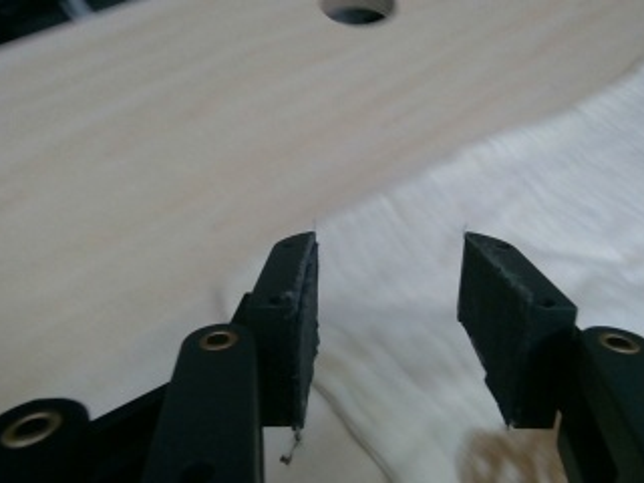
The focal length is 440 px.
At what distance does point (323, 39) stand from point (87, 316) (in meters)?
0.198

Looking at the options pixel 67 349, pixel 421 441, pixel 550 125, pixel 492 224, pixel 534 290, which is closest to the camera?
pixel 534 290

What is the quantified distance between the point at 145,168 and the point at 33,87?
0.092 metres

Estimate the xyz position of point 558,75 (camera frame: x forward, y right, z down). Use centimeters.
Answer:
(24.3, 13.8, -9.7)

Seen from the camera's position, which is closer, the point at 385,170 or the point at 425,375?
the point at 425,375

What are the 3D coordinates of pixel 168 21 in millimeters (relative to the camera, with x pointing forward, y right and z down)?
(276, -95, -136)

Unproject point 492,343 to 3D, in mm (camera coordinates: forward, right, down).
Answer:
(85, 34, 20)

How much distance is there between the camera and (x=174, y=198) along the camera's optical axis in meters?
0.208

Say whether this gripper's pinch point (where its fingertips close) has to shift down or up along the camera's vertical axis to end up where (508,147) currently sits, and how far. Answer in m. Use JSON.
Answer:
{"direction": "up", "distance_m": 0.055}

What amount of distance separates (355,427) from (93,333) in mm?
108

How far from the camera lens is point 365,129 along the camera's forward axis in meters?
0.226

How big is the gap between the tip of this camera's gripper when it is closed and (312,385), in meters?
0.071

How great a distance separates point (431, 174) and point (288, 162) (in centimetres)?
7.0

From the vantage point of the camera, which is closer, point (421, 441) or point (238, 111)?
point (421, 441)

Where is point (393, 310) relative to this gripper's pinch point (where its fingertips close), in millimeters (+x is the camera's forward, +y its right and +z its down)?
(63, 12, 21)

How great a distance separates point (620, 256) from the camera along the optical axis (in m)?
0.183

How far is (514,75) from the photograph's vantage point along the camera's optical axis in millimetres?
244

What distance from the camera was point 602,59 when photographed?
24.9cm

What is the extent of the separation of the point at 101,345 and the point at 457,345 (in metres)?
0.138

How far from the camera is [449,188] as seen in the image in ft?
0.675

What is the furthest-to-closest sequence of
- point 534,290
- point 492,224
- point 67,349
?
1. point 492,224
2. point 67,349
3. point 534,290

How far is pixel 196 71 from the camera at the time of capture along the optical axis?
25.2cm

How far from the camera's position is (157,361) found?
6.68 inches

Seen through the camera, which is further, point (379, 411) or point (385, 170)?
point (385, 170)

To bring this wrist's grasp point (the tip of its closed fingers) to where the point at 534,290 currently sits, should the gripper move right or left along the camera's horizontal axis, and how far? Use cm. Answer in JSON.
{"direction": "right", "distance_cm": 2.0}

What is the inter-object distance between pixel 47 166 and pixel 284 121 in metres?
0.117

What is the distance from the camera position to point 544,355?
0.072 m
